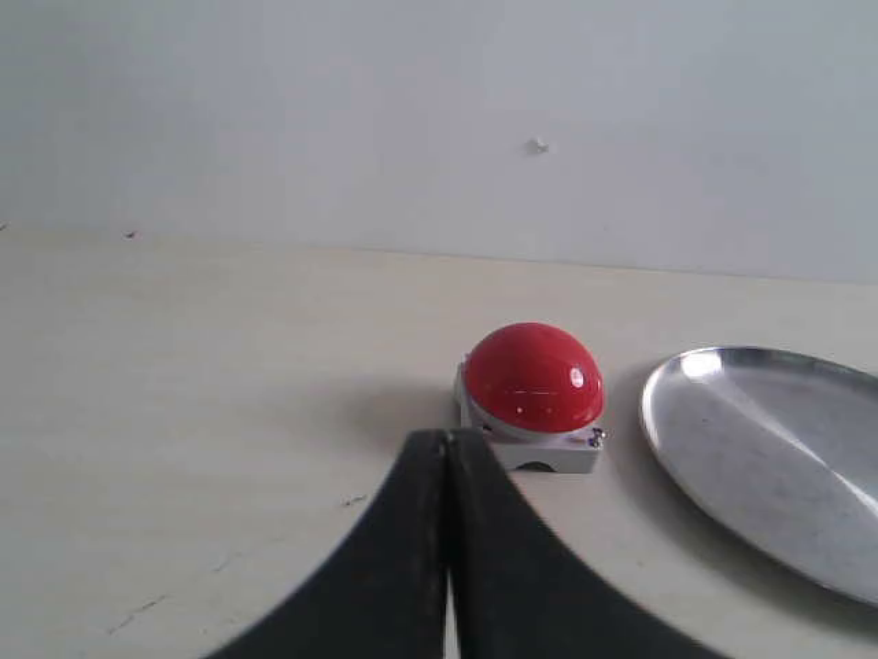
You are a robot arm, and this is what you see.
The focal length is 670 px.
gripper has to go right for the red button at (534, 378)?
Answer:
yes
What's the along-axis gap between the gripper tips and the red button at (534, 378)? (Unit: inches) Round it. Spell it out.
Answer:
ten inches
